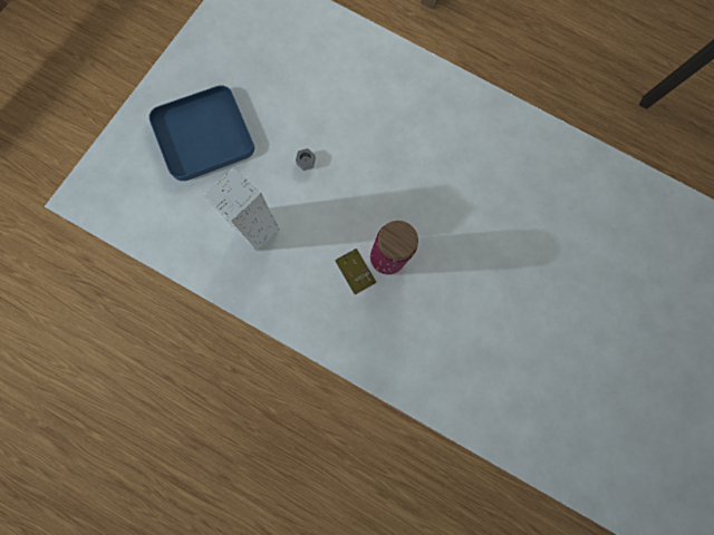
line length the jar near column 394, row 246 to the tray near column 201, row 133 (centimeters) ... 51.8
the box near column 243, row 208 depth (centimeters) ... 62.7
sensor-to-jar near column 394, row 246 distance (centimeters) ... 68.3
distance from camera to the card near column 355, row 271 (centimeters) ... 82.7
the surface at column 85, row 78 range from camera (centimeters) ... 155.4
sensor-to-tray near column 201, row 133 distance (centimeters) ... 86.5
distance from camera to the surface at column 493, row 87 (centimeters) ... 92.8
